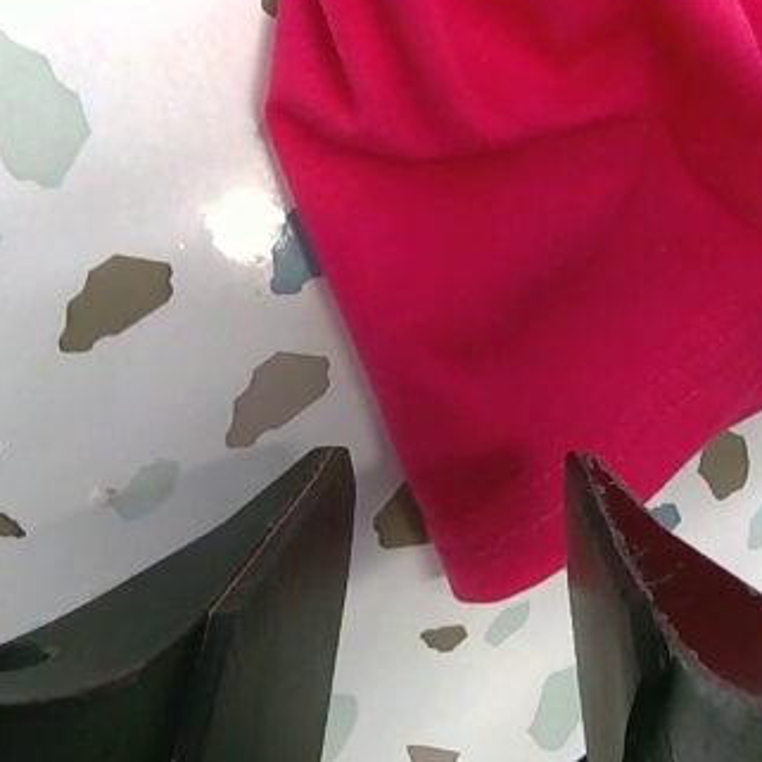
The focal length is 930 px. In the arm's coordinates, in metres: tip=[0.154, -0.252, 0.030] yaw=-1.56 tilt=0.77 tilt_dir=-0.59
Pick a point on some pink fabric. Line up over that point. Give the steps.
Pink fabric: pixel (658, 41)
Where the gripper would land: (417, 440)
Offset right in the picture ≈ 0.033 m
Offset up in the picture ≈ 0.066 m
Picture right, in the arm's axes = (cos(yaw), sin(yaw)) = (cos(-1.56), sin(-1.56)) = (0.011, -1.000)
Picture up, in the arm's axes = (-sin(yaw), cos(yaw)) = (1.000, 0.011)
Move = offset right × picture right + offset up × picture up = 0.033 × (0.011, -1.000) + 0.066 × (1.000, 0.011) = (0.066, -0.032) m
Target = tip + move = (0.154, -0.252) + (0.066, -0.032) = (0.220, -0.284) m
Length of the move = √(0.066² + (-0.032)²) = 0.073 m
Lined up before moving (within 0.02 m)? 0.073 ≥ 0.02, so no
